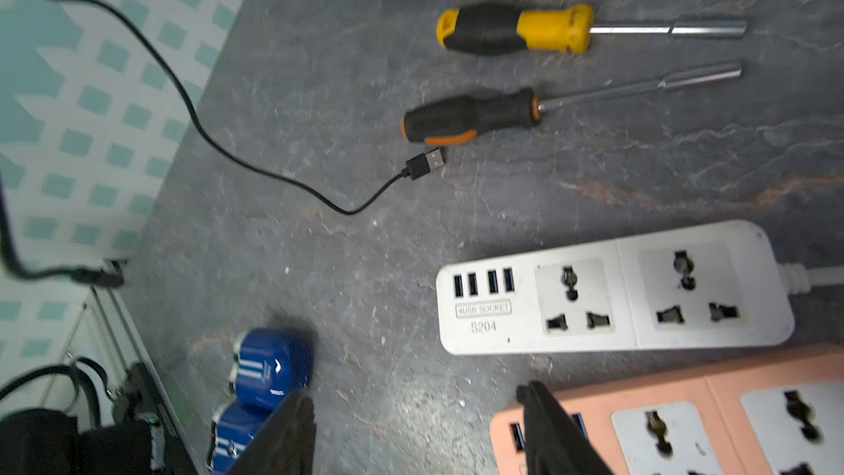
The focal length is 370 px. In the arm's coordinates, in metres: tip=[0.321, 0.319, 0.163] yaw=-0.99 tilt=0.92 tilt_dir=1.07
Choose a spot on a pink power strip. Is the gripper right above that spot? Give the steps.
Pink power strip: at (798, 435)
Where the gripper would land: (549, 376)
Gap right in the picture: about 0.096 m
Gap up in the picture: about -0.013 m
Picture right, in the arm's axes = (cos(yaw), sin(yaw)) = (cos(-0.99), sin(-0.99)) = (0.549, -0.836)
Picture up, in the arm's axes = (-sin(yaw), cos(yaw)) = (0.836, 0.549)
Move = gap right * picture right + gap up * picture up = 0.096 * (0.549, -0.836) + (-0.013) * (0.836, 0.549) = (0.042, -0.087) m
Goal = tip + move = (0.321, 0.319) + (0.042, -0.087) = (0.363, 0.232) m
Length of the move = sqrt(0.042^2 + (-0.087)^2) = 0.097 m
Lined up (within 0.02 m)? 0.097 >= 0.02, so no
